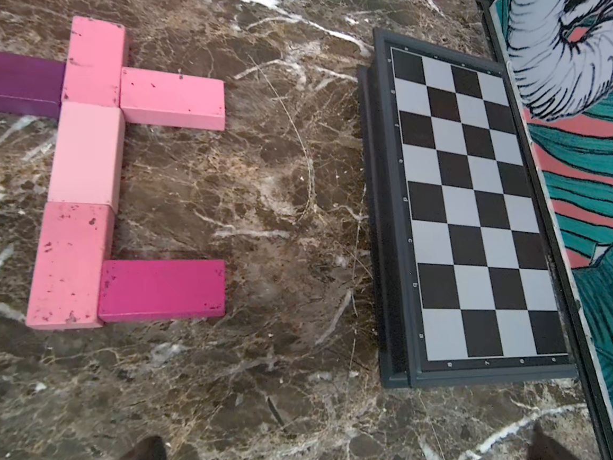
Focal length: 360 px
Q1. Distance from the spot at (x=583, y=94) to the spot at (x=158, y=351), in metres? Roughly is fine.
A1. 0.45 metres

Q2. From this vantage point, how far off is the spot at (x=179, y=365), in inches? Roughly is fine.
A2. 8 inches

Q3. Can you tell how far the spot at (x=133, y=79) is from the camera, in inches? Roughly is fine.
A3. 9 inches

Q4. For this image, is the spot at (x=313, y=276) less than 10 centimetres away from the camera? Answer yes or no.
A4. no

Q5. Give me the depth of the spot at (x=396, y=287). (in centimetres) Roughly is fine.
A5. 22 centimetres

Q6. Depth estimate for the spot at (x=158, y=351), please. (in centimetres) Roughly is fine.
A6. 20 centimetres

